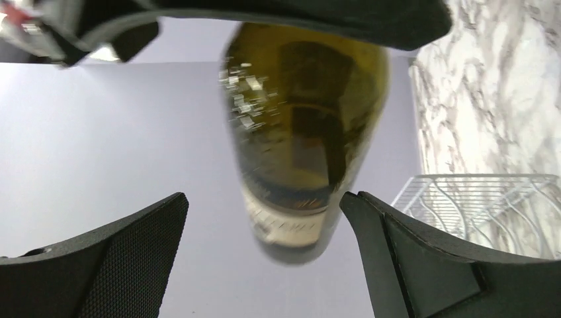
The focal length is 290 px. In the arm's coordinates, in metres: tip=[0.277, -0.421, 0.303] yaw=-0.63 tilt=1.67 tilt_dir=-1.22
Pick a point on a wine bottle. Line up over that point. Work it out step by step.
Wine bottle: at (304, 76)
Going straight down, the gripper lands at: (279, 199)
Offset right in the picture ≈ -0.029 m, after correcting for the viewing angle (in raw pixels, the point is right of the landing spot)
Offset up in the picture ≈ -0.061 m, after correcting for the viewing angle (in raw pixels, the point is above the landing spot)
Picture right, in the arm's axes = (cos(yaw), sin(yaw)) = (cos(-0.63), sin(-0.63)) = (0.808, -0.589)
Picture up, in the arm's axes = (-sin(yaw), cos(yaw)) = (0.589, 0.808)
Move = offset right × picture right + offset up × picture up = -0.029 × (0.808, -0.589) + (-0.061) × (0.589, 0.808) = (-0.059, -0.032) m
Goal = tip + move = (0.277, -0.421) + (-0.059, -0.032) = (0.218, -0.453) m
Length of the move = √((-0.059)² + (-0.032)²) = 0.067 m
Lined up already (within 0.02 m)? 0.067 ≥ 0.02, so no
